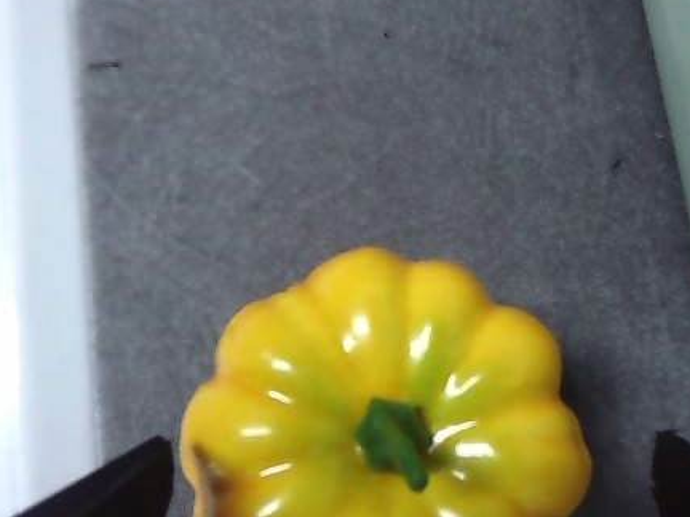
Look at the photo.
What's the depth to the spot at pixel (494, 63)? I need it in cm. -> 20.2 centimetres
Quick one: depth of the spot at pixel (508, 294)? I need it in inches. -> 7.3 inches
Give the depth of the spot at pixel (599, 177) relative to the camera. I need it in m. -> 0.192 metres
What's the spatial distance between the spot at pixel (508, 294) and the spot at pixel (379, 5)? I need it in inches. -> 3.6 inches
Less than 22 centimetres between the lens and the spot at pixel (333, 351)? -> yes
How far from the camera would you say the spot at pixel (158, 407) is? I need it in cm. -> 18.5 centimetres
